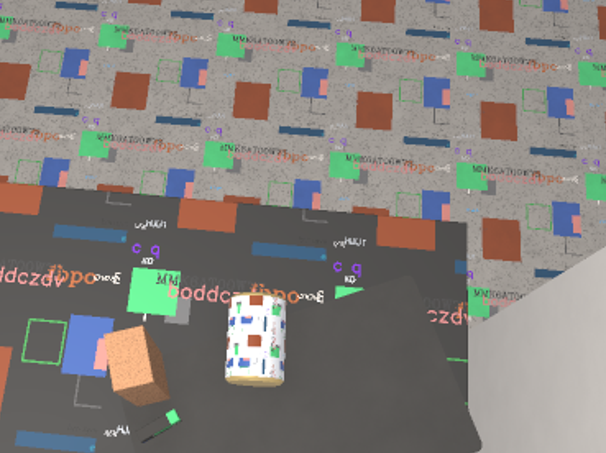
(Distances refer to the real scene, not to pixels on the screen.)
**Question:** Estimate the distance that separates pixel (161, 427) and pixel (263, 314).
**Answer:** 0.189 metres.

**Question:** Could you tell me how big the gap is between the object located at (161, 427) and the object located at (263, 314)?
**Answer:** 0.074 metres.

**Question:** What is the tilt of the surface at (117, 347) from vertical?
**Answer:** 90°.

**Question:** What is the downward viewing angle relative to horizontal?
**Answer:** 72°.

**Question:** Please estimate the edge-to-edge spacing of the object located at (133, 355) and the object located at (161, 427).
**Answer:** 0.017 metres.

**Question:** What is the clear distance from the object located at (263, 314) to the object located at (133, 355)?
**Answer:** 0.075 metres.

